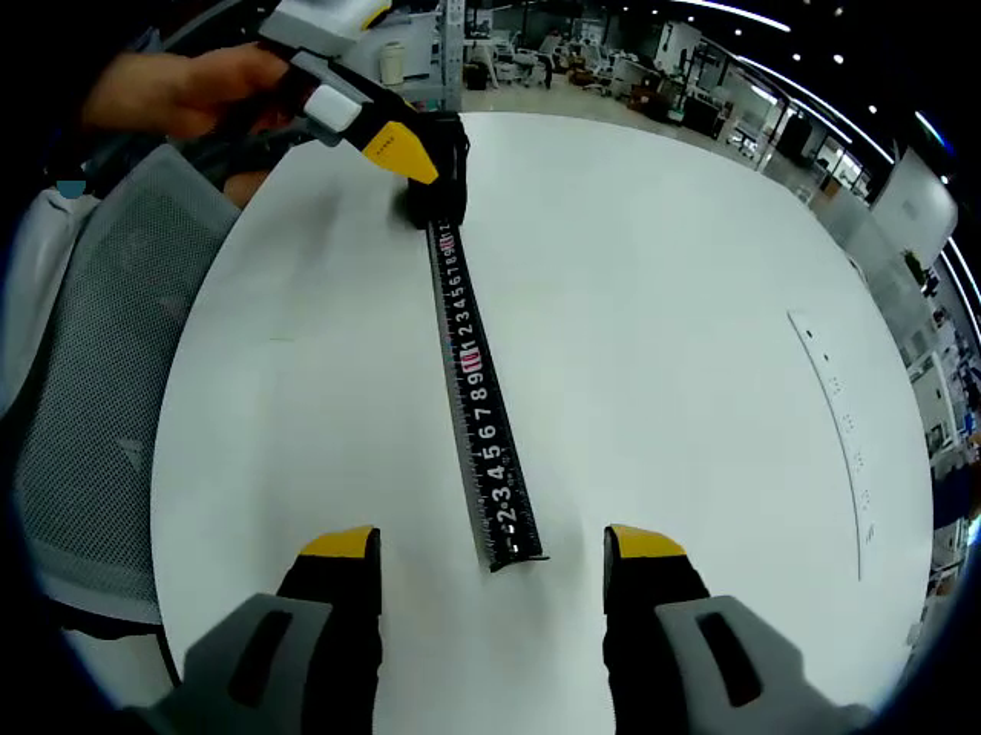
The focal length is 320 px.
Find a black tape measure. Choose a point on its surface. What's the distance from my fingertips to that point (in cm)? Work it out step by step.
Where the fingertips would meet: at (506, 525), depth: about 12.5 cm
Black tape measure: at (495, 489), depth: about 13.6 cm
Forward = object depth - fingertip depth = 13.6 - 12.5 = 1.1 cm
Right of the fingertips: about -0.5 cm
Down from the fingertips: about -1.3 cm
Straight-line distance = sqrt(forward^2 + right^2 + down^2) = sqrt(1.1^2 + (-0.5)^2 + (-1.3)^2) = 1.8 cm
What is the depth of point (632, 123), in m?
2.580
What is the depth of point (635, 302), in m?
0.210
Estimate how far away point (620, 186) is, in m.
0.294
